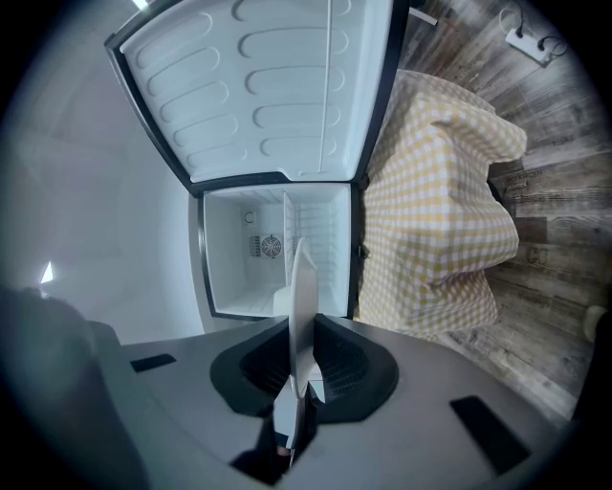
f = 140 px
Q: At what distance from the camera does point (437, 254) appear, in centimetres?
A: The camera is 14.7 centimetres from point (437, 254).
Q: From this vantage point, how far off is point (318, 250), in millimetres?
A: I'd estimate 586 millimetres.
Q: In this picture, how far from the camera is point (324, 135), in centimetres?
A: Roughly 22.1 centimetres.
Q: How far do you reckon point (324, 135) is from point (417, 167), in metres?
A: Approximately 0.163 metres.
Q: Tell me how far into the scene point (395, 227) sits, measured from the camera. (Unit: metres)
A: I'd say 0.239 metres.
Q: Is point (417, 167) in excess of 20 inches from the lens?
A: no
